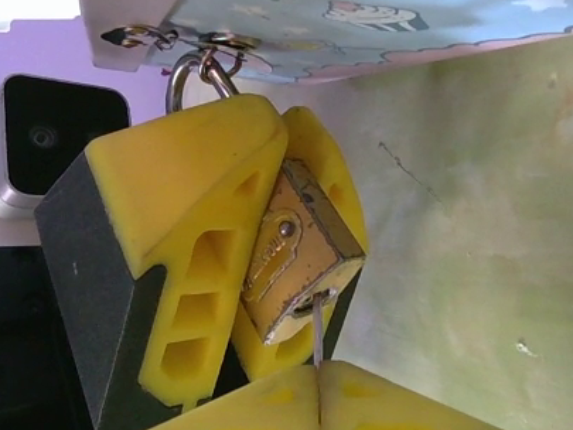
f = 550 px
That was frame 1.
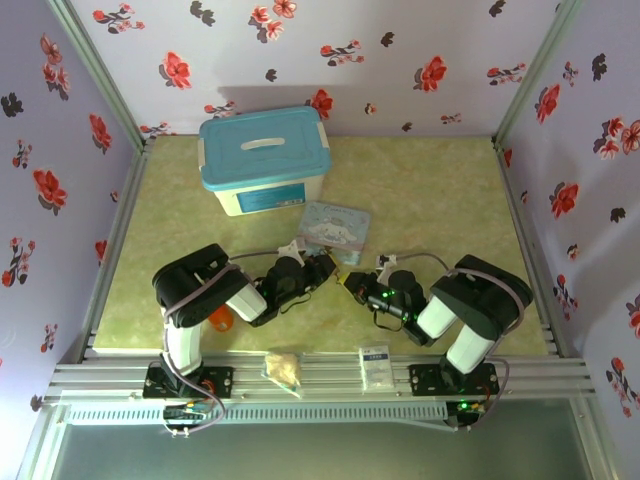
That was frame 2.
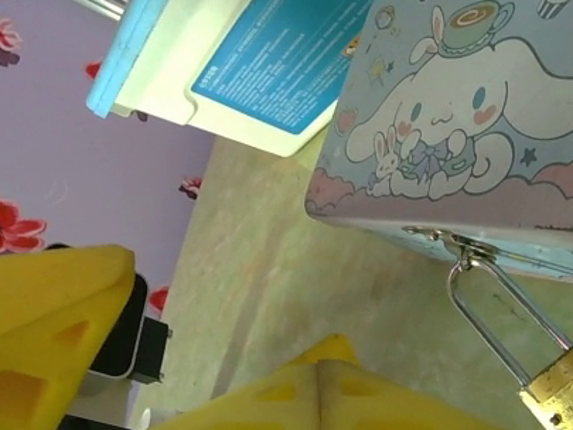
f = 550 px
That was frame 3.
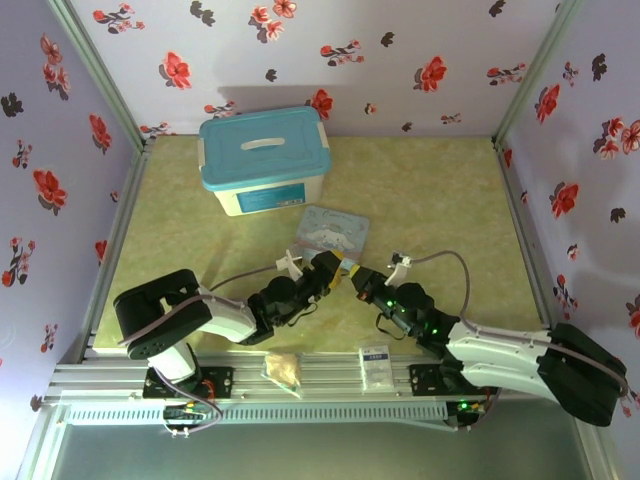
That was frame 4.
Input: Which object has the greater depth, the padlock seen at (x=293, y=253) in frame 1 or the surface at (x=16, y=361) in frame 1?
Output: The surface at (x=16, y=361) in frame 1.
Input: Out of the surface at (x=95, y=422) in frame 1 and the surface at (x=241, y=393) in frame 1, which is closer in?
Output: The surface at (x=241, y=393) in frame 1.
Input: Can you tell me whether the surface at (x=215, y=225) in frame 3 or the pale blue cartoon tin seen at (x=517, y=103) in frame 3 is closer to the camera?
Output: The pale blue cartoon tin seen at (x=517, y=103) in frame 3.
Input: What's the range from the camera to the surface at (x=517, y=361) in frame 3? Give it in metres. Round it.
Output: About 0.22 m.
